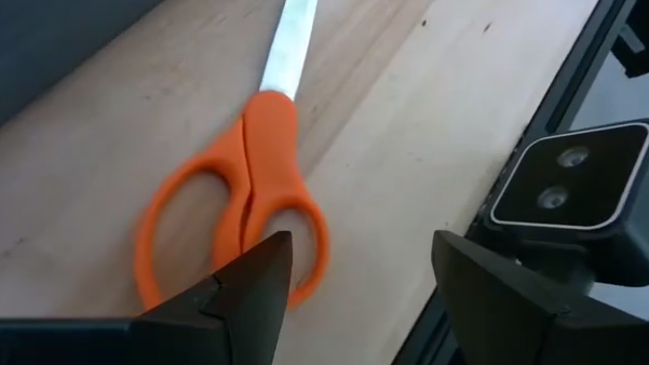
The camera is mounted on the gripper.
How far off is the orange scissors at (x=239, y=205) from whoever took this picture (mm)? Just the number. 107
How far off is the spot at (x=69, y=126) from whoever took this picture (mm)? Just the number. 99
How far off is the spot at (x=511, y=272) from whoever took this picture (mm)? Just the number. 75
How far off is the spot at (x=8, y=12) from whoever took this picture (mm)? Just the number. 96
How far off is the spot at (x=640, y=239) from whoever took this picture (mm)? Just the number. 92
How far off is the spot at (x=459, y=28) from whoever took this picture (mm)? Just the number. 149
